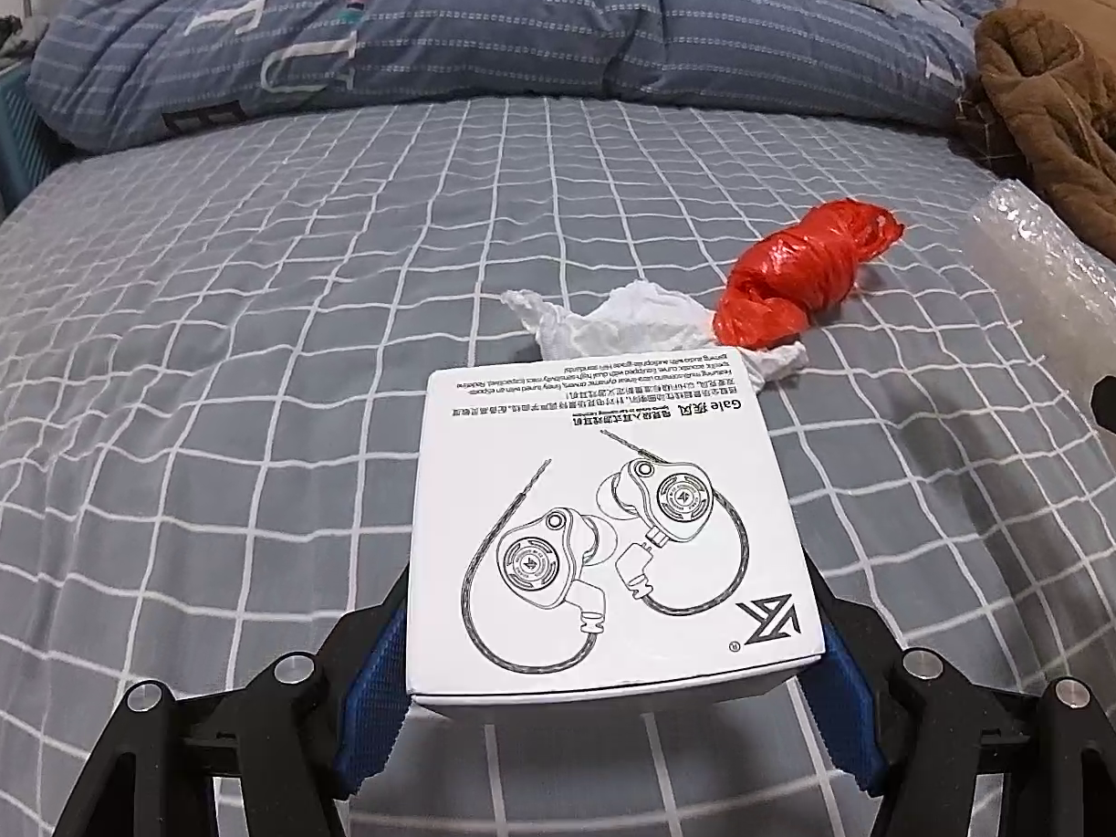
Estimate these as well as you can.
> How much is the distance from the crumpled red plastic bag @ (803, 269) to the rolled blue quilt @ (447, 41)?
57.5 cm
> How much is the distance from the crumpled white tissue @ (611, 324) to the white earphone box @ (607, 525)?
17.8 cm
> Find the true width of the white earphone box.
6.9 cm
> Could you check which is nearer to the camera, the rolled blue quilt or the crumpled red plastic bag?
The crumpled red plastic bag
